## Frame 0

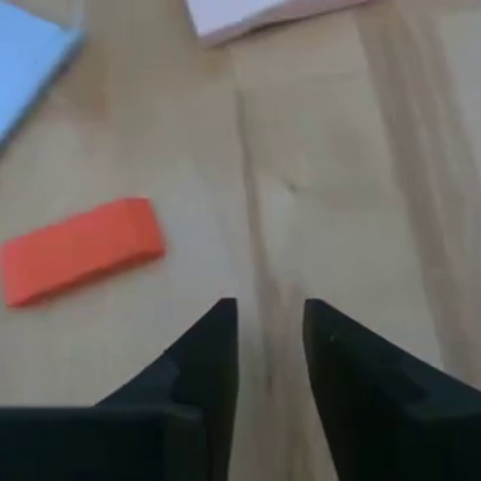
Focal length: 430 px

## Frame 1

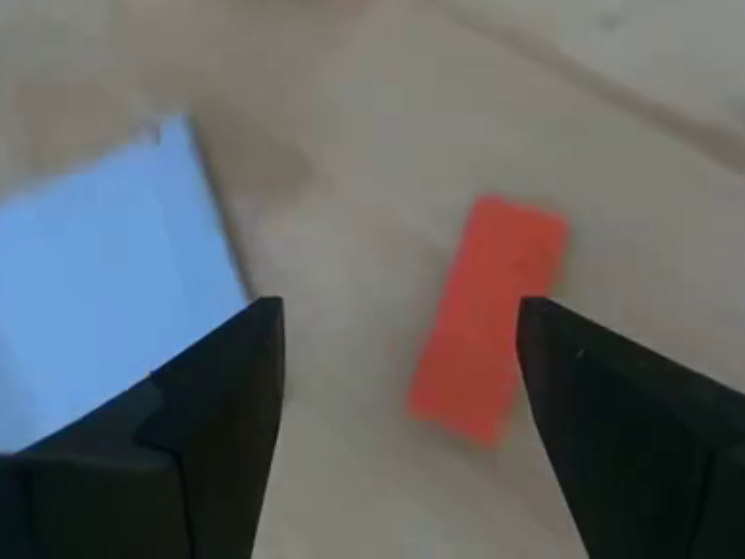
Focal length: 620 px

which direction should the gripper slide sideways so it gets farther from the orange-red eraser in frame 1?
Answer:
left
